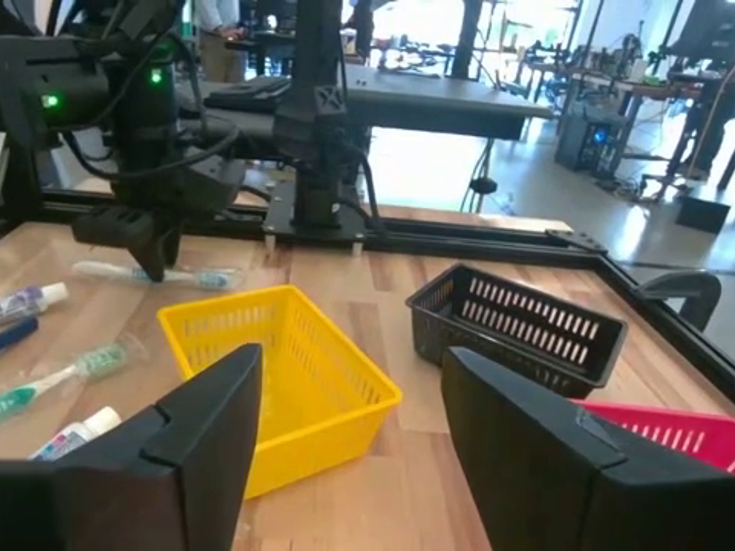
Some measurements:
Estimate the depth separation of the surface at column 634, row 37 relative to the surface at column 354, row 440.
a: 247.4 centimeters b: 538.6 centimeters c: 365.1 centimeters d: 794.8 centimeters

c: 365.1 centimeters

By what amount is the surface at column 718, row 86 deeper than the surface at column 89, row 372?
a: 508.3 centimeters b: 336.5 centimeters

b: 336.5 centimeters

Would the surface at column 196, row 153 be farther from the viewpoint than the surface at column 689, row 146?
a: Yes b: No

b: No

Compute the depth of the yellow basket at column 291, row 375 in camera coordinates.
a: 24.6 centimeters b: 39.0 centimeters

b: 39.0 centimeters

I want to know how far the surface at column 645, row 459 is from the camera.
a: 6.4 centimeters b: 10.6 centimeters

a: 6.4 centimeters

